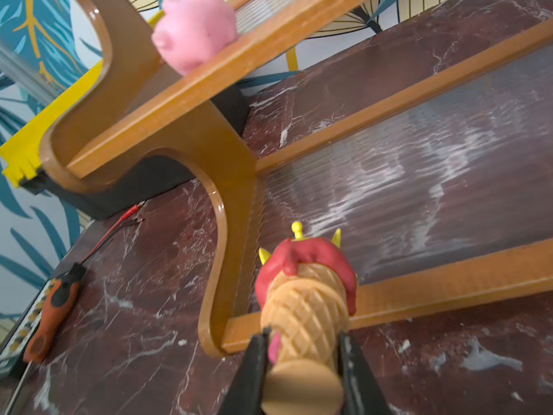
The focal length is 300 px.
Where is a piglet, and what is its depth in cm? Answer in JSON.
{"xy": [197, 26], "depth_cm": 13.1}
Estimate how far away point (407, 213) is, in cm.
21.9
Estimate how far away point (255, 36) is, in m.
0.113
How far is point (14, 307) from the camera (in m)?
0.543
